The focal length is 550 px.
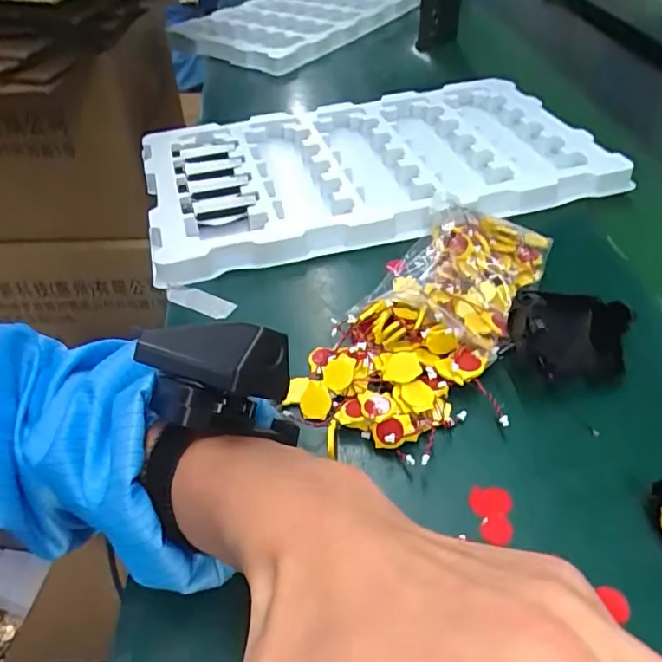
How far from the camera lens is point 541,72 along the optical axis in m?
1.04

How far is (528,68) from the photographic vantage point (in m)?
1.01

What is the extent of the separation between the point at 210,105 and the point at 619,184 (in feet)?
2.46

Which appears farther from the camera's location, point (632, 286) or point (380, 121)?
point (380, 121)

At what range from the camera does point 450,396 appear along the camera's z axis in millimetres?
336

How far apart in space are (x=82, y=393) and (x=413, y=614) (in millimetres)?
185

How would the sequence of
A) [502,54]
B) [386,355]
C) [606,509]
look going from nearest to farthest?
[606,509]
[386,355]
[502,54]

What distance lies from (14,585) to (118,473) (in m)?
0.77

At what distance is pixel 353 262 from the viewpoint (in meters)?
0.45

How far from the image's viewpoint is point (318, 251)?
17.90 inches

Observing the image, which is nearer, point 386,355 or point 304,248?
point 386,355

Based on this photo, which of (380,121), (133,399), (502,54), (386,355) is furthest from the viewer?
(502,54)

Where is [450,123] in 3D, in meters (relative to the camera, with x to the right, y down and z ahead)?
(0.123, -0.215, 0.567)

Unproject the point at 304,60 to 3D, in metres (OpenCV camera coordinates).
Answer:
(-0.034, -0.344, 0.696)

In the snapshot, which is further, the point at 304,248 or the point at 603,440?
the point at 304,248

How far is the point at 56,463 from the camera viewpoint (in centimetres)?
24.5

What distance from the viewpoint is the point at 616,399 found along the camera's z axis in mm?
334

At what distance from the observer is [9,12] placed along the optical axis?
55.4 cm

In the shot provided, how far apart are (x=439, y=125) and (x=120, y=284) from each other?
21.96 inches

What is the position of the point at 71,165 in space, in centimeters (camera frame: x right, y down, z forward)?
(-36.2, -23.1, 76.3)

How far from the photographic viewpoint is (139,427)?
22.5 cm

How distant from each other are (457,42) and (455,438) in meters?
0.55

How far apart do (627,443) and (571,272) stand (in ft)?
0.49
